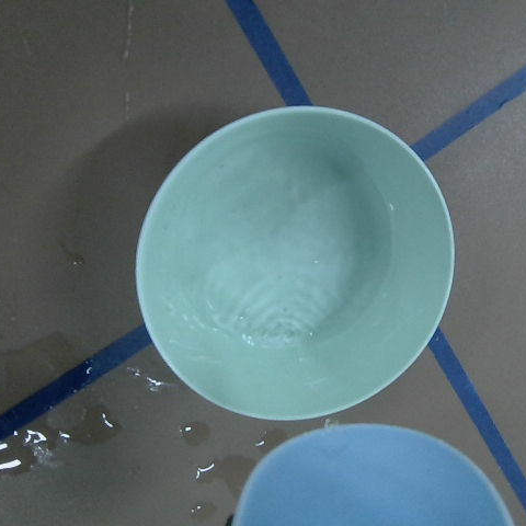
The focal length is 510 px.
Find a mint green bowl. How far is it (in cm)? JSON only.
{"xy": [296, 246], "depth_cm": 22.5}
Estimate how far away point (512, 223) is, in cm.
25.2
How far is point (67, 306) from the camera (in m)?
0.214
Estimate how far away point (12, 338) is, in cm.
21.2
